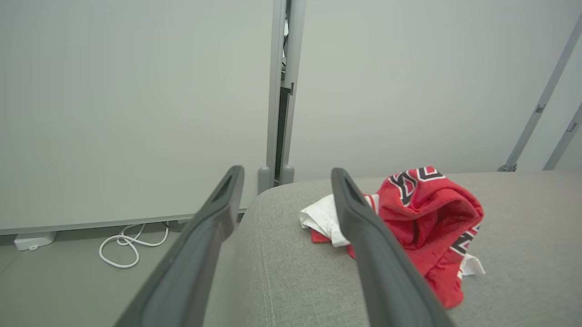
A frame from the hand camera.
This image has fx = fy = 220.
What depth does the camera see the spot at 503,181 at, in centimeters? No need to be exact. 46 centimeters, roughly.
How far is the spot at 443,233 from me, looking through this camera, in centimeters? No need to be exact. The camera is 21 centimeters from the spot at 443,233.
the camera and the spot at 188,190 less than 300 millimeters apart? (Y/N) N
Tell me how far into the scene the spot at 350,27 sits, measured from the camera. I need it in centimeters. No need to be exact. Roughly 57 centimeters from the viewpoint.
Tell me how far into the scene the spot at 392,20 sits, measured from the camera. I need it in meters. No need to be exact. 0.59 meters from the camera.
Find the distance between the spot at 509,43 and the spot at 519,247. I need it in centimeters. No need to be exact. Just about 78 centimeters.
